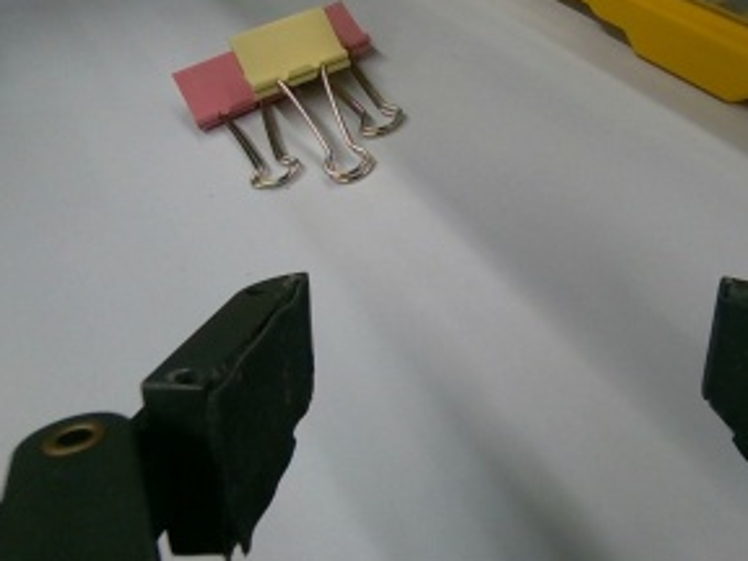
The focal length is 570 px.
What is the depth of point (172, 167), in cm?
24.0
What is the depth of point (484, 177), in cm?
21.4
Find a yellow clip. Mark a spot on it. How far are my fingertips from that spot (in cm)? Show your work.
Where the fingertips would meet: at (498, 297), depth ≈ 11.2 cm
Yellow clip: at (284, 50), depth ≈ 23.1 cm
Forward = object depth - fingertip depth = 23.1 - 11.2 = 11.9 cm
Right of the fingertips ≈ -7.8 cm
Down from the fingertips ≈ -9.4 cm
Total distance = sqrt(forward^2 + right^2 + down^2) = sqrt(11.9^2 + (-7.8)^2 + (-9.4)^2) = 17.1 cm
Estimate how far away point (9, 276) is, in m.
0.213
